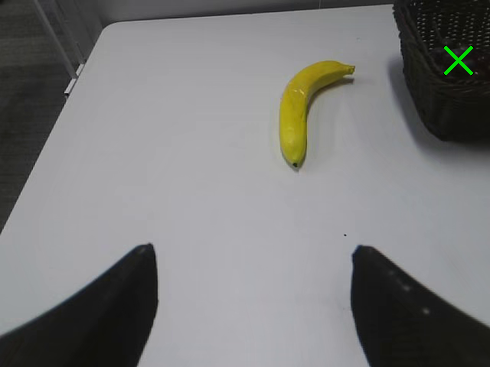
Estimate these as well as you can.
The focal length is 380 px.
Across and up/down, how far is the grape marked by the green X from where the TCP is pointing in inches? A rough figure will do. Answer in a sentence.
You'd go 10 inches to the right and 1 inch up.
